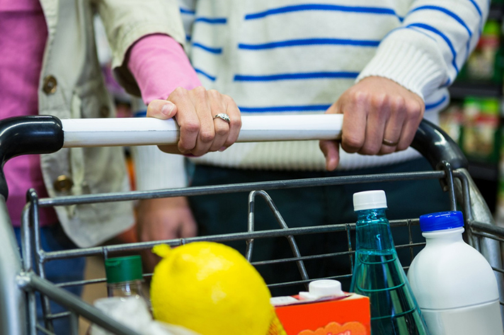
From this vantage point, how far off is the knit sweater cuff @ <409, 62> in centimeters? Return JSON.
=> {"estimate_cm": 92.6}
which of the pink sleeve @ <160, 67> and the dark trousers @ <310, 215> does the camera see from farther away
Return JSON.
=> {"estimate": "dark trousers"}
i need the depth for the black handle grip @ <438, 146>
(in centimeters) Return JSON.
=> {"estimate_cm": 83.4}
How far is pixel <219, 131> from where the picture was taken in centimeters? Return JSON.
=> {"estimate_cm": 78.6}
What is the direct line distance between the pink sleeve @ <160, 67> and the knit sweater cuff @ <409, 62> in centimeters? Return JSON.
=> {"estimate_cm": 29.1}
